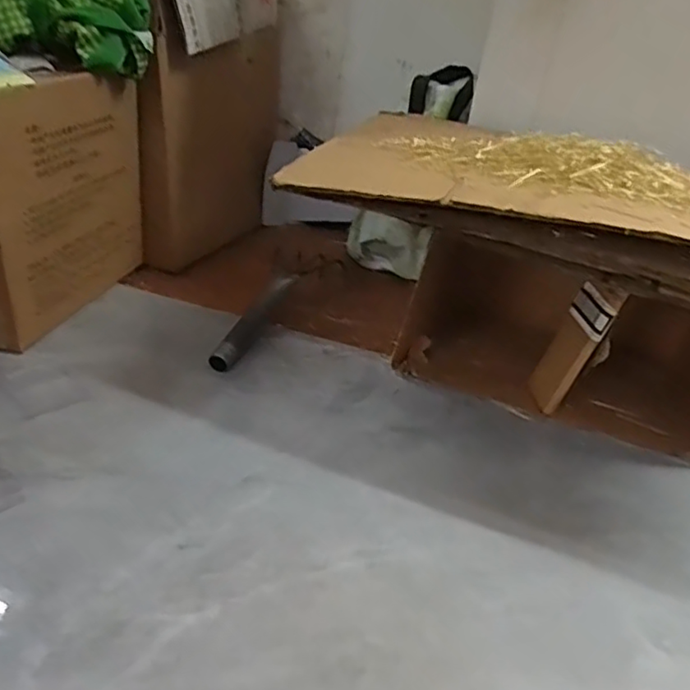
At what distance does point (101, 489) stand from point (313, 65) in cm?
82.0

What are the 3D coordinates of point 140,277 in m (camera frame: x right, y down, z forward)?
(-0.308, -0.102, 0.923)

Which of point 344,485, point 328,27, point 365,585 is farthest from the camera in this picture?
point 328,27

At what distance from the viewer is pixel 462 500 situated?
22.34 inches

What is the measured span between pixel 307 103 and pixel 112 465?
2.571ft

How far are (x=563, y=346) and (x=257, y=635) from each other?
17.56 inches

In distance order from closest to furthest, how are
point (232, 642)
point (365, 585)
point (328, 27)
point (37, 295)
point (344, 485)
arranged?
point (232, 642) → point (365, 585) → point (344, 485) → point (37, 295) → point (328, 27)

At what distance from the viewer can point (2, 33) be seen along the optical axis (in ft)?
2.35

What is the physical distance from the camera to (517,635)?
0.46m

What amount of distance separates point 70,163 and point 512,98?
1.904 feet

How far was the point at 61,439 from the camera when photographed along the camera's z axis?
22.35 inches

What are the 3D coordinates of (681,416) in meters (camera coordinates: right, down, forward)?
(0.382, 0.081, 0.722)

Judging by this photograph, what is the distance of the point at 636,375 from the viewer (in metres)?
0.81

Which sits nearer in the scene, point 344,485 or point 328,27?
point 344,485

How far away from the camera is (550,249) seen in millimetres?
540

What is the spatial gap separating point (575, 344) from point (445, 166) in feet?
0.76

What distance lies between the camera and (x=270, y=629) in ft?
1.43

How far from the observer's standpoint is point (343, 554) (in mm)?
507

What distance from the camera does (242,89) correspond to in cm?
93.9

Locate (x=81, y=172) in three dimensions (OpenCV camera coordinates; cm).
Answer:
(-31.0, -20.3, 71.8)

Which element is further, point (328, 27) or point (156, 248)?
point (328, 27)

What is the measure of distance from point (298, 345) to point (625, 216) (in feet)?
1.30
